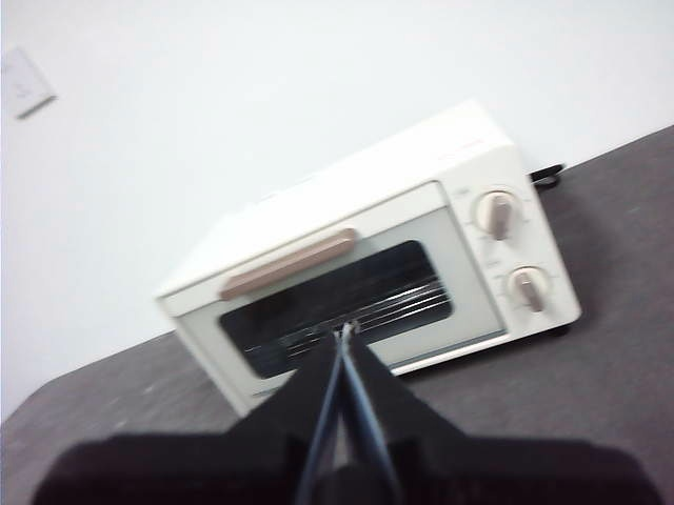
depth of the surface at (589, 476)
Options: 49.3 cm | 23.5 cm | 11.2 cm | 5.4 cm
Answer:
5.4 cm
depth of the surface at (126, 170)
Options: 79.8 cm | 40.1 cm | 20.2 cm
Answer:
79.8 cm
depth of the surface at (605, 427)
Options: 67.2 cm | 35.4 cm
Answer:
35.4 cm
depth of the surface at (405, 49)
Options: 32.5 cm | 70.0 cm
Answer:
70.0 cm
